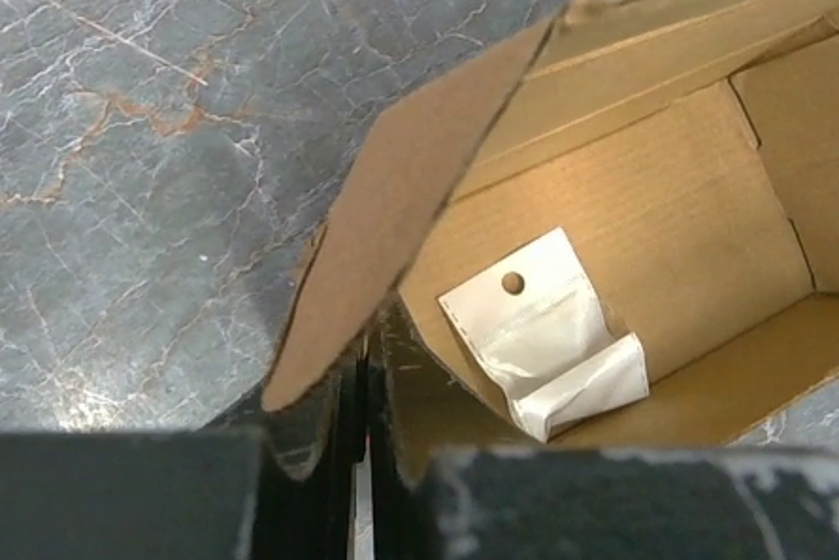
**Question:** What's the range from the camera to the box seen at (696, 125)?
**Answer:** ~27 cm.

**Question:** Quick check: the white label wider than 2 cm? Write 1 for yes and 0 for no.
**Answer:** 1

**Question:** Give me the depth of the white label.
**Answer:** ~25 cm.

